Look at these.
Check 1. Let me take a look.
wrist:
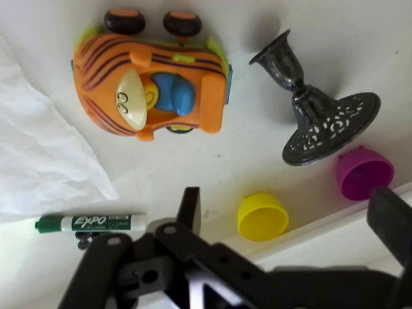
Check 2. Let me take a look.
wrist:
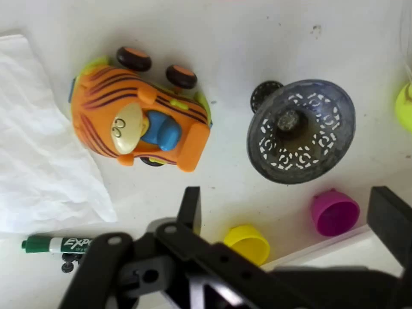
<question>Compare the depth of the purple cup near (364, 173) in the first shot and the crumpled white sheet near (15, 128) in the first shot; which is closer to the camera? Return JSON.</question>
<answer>{"estimate": "crumpled white sheet"}</answer>
